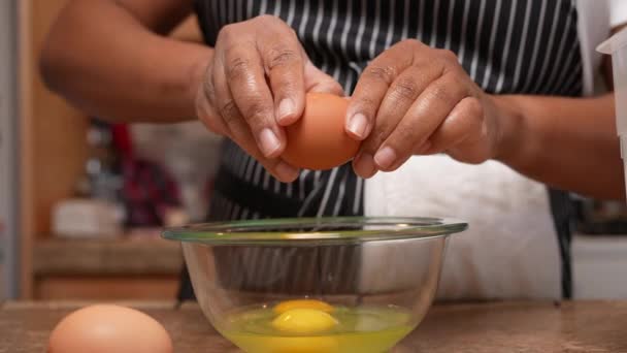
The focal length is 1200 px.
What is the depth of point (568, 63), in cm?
90.5
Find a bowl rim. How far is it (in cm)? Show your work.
Position in the image: (316, 233)
Opposite edges: (161, 235), (466, 225)
Apparent span = sqrt((466 - 161)**2 + (235 - 225)**2) = 305 px
Real span ~ 16.6 cm
Depth = focal length * real span / apparent span = 1200 * 16.6 / 305 = 65.3 cm
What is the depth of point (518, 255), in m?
0.895
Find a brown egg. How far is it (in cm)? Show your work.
Position in the image: (320, 134)
Opposite edges: (307, 168), (334, 95)
Apparent span = sqrt((334 - 307)**2 + (168 - 95)**2) = 78 px
Real span ~ 4.5 cm
Depth = focal length * real span / apparent span = 1200 * 4.5 / 78 = 69.2 cm
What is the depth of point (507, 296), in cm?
90.7
